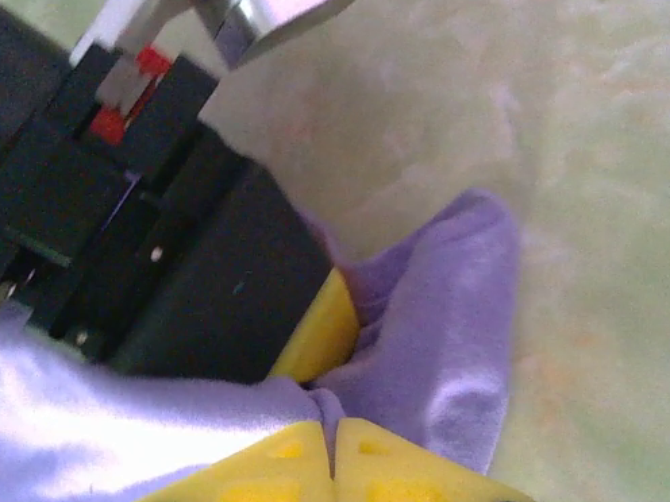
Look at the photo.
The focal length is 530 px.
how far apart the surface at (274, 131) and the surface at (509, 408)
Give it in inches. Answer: 4.8
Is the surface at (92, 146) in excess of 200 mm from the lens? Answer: no
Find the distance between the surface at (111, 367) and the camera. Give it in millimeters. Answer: 113
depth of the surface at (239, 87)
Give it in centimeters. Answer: 20.1
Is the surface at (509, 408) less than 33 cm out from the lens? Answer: yes
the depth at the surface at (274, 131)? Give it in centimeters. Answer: 19.2
